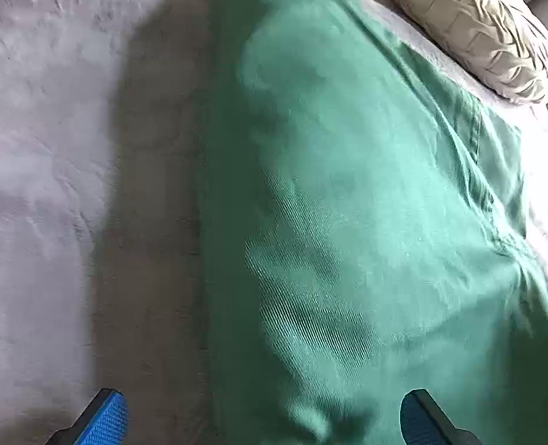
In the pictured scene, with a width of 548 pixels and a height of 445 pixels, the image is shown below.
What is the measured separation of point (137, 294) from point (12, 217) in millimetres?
71

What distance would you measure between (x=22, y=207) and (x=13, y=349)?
6.4cm

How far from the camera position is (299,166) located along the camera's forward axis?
138 mm

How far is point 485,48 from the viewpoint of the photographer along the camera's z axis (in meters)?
0.381

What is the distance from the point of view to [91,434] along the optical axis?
78 millimetres

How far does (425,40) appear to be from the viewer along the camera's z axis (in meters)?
0.401

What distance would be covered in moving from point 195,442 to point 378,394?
0.082 metres

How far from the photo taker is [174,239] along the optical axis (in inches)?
6.47

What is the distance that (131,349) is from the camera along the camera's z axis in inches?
5.51

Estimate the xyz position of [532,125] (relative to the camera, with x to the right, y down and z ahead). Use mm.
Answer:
(419, -181, 470)

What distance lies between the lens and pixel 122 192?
16.1cm

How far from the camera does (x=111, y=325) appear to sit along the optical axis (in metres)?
0.140

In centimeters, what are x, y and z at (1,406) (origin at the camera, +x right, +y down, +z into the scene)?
(-11.5, 7.1, 10.5)

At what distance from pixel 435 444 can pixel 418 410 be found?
0.016m

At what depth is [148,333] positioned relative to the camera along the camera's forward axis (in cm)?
14.5

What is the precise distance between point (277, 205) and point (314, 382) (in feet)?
0.206

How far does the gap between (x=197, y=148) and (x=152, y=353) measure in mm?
104

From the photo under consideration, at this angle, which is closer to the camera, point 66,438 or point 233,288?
point 66,438

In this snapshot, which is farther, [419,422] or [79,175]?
[79,175]

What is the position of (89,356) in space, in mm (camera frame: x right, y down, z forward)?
(-79, 54, 132)

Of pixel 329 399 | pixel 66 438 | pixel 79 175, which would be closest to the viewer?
pixel 66 438

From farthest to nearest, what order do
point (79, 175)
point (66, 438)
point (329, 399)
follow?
point (79, 175)
point (329, 399)
point (66, 438)

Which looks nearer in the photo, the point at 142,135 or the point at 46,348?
the point at 46,348
